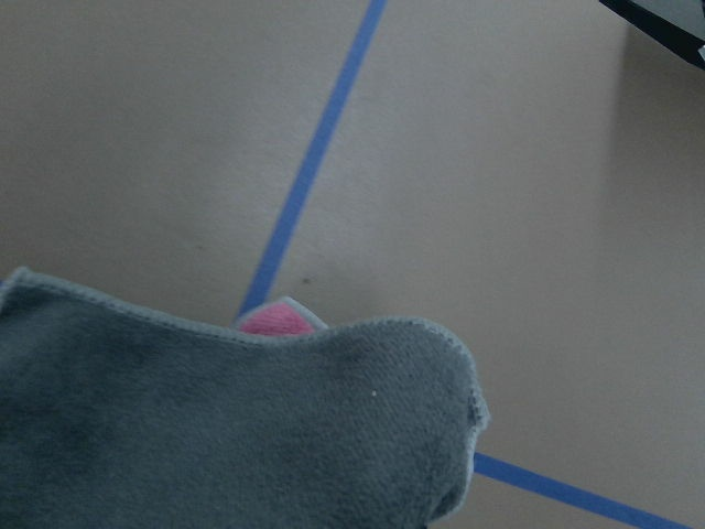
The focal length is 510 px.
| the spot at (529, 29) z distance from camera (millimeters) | 390 |
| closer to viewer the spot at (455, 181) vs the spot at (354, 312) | spot at (354, 312) |
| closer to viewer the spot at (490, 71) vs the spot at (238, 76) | spot at (238, 76) |
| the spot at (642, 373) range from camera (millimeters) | 331 |
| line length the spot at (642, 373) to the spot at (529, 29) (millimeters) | 263 |
